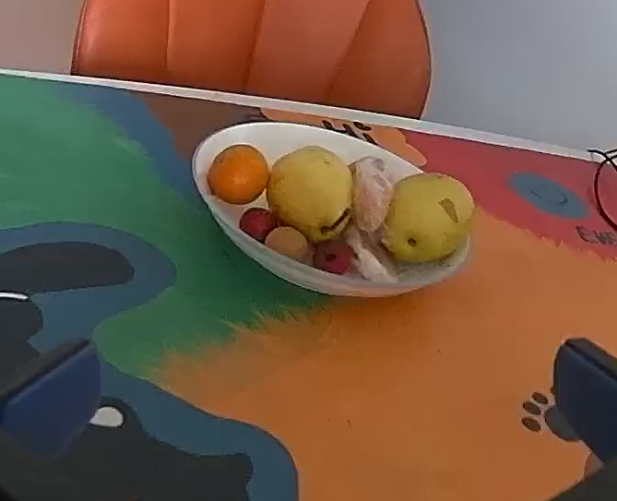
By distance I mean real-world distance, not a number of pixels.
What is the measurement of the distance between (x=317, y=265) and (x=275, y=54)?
548 mm

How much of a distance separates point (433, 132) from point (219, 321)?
0.421 m

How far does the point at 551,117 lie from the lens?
1.491 m

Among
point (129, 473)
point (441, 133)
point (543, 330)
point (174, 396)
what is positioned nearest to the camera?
point (129, 473)

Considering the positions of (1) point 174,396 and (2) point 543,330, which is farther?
(2) point 543,330

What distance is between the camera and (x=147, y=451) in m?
0.305

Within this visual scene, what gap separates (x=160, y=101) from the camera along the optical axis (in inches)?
23.82

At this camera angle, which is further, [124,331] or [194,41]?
[194,41]

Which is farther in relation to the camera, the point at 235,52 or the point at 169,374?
the point at 235,52

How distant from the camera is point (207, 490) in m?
0.297

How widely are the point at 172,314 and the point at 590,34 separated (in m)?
1.304

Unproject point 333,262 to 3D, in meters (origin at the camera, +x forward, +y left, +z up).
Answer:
(0.433, -0.016, -0.008)

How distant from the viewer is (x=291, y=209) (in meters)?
0.443

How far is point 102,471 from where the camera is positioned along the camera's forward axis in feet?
0.945

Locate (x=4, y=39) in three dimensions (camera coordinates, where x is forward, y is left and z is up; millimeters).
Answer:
(1714, 856, 570)

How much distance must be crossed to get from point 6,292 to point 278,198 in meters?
0.184

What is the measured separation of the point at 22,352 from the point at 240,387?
0.115 metres

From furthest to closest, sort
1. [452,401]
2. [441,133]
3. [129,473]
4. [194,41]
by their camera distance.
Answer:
[194,41] → [441,133] → [452,401] → [129,473]

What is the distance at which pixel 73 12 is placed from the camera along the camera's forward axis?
1.736 metres

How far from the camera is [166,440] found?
314 mm

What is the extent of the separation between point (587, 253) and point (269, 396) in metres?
0.378

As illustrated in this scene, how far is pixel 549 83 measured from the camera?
1496 mm

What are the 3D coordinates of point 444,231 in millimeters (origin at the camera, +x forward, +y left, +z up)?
(441, -89, 12)
